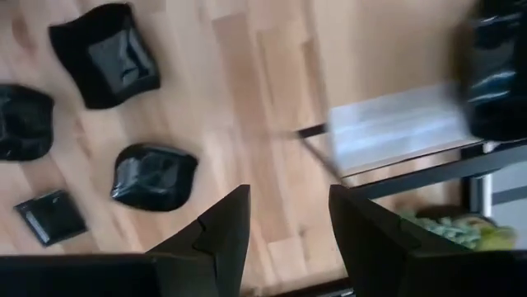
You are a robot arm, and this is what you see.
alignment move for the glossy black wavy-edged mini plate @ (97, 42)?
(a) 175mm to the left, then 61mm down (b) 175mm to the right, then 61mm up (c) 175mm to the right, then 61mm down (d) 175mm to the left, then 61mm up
d
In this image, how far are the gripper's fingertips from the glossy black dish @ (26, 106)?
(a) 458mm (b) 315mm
b
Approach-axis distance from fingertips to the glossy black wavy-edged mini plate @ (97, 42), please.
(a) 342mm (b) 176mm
b
